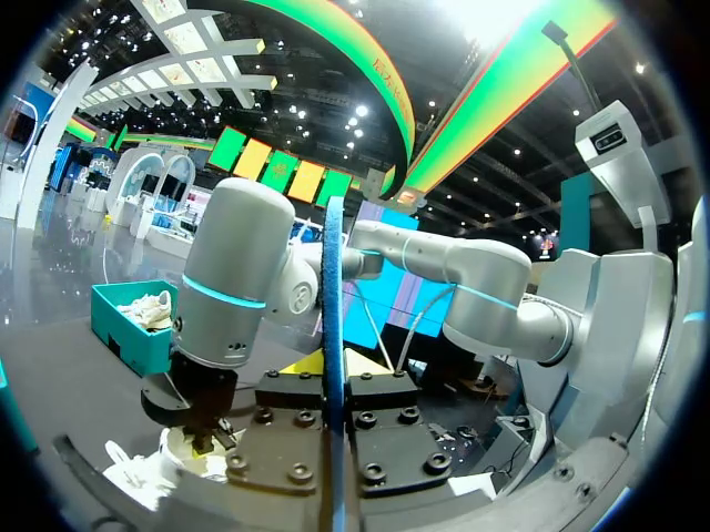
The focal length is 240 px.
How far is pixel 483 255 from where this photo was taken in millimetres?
328

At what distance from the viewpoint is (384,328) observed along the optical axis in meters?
2.378

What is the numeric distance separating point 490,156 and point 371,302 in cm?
451.6

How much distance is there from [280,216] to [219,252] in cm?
6.4

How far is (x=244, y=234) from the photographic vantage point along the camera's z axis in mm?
188

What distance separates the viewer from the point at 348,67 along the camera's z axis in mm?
3133

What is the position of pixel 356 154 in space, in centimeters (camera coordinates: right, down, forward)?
(27.1, -311.6, 608.9)

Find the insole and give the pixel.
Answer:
[334,331]

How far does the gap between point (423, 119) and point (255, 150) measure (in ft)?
15.291

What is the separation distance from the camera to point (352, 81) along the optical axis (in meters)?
3.497

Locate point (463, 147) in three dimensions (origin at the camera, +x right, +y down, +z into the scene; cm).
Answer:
(210.1, -212.8, 349.2)

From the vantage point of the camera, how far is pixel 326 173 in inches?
254.15

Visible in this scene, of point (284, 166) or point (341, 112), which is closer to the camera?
point (341, 112)

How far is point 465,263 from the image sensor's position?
0.356 metres

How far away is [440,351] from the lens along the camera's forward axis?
246.4cm

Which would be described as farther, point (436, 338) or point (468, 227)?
point (468, 227)

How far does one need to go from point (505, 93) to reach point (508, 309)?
3.369 metres

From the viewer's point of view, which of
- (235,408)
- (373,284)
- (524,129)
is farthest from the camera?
(524,129)
